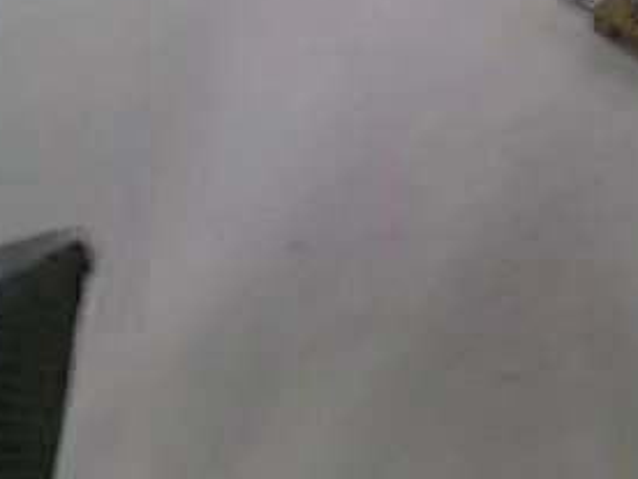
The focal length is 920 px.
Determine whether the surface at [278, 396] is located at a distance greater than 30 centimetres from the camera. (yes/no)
no
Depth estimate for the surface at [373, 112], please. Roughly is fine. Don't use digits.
twenty-two centimetres
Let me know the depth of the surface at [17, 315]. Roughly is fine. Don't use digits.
eight centimetres
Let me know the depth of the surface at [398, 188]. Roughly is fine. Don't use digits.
twenty centimetres
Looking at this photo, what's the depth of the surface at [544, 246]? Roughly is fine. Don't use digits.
eighteen centimetres
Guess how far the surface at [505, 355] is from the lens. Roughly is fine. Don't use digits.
seventeen centimetres
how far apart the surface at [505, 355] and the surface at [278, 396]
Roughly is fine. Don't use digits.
four centimetres
